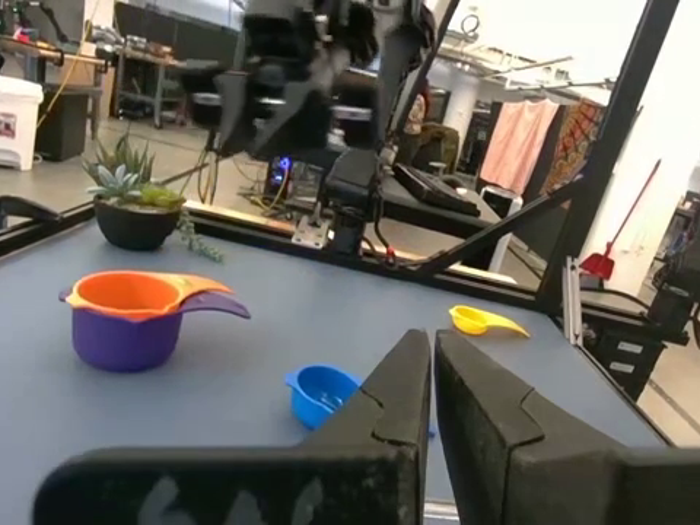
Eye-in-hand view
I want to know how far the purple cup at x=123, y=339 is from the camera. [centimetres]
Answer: Looks like 38.8 cm.
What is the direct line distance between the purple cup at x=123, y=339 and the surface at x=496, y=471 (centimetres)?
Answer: Roughly 38.3 cm.
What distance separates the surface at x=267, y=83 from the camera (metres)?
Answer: Depth: 0.426 m.
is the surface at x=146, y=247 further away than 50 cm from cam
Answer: Yes.
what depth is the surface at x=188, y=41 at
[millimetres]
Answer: Its depth is about 4536 mm.
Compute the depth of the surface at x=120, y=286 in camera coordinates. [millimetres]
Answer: That's 420 mm.
